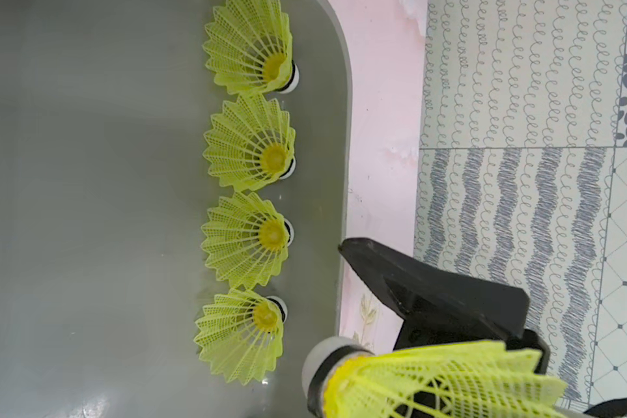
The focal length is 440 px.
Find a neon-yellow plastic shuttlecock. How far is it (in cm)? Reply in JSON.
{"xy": [247, 46], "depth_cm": 30.2}
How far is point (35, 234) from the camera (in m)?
0.22
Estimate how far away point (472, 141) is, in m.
0.71
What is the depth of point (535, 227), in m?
0.67
